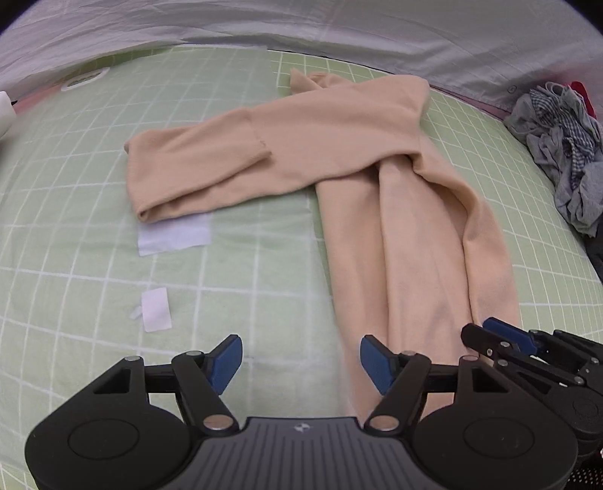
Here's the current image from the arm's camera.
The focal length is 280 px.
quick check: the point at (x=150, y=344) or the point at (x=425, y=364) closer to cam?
The point at (x=425, y=364)
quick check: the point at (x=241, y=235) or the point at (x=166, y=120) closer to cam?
The point at (x=241, y=235)
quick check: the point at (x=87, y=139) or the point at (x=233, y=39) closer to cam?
The point at (x=87, y=139)
